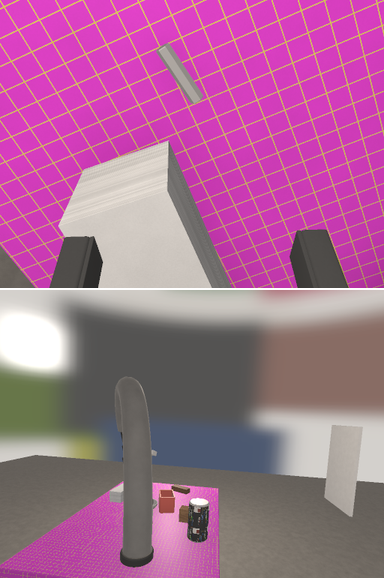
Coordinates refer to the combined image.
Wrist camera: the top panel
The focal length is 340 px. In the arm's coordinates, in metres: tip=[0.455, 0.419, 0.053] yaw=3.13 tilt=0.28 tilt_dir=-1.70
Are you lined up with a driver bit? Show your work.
Driver bit: pixel (180, 73)
Spot straight below the gripper: (188, 149)
Gap right in the image: about -0.003 m
Gap up in the image: about 0.048 m
Image right, in the arm's axes = (cos(yaw), sin(yaw)) = (cos(3.13), sin(3.13)) = (-1.000, 0.012)
Image up, in the arm's axes = (-sin(yaw), cos(yaw)) = (-0.012, -1.000)
Move = gap right * image right + gap up * image up = -0.003 * (-1.000, 0.012) + 0.048 * (-0.012, -1.000) = (0.002, -0.048) m
New position = tip + move = (0.455, 0.419) + (0.002, -0.048) = (0.457, 0.371) m
Length of the move = sqrt(0.002^2 + (-0.048)^2) = 0.048 m
Lined up (within 0.02 m)? 0.048 >= 0.02, so no
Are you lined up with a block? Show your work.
Block: pixel (144, 225)
Spot straight below the gripper: (188, 149)
Gap right in the image: about -0.022 m
Gap up in the image: about -0.013 m
Image right, in the arm's axes = (cos(yaw), sin(yaw)) = (cos(3.13), sin(3.13)) = (-1.000, 0.012)
Image up, in the arm's axes = (-sin(yaw), cos(yaw)) = (-0.012, -1.000)
Move = gap right * image right + gap up * image up = -0.022 * (-1.000, 0.012) + (-0.013) * (-0.012, -1.000) = (0.022, 0.013) m
New position = tip + move = (0.455, 0.419) + (0.022, 0.013) = (0.477, 0.432) m
Length of the move = sqrt(0.022^2 + 0.013^2) = 0.026 m
Lined up (within 0.02 m)? 0.026 >= 0.02, so no
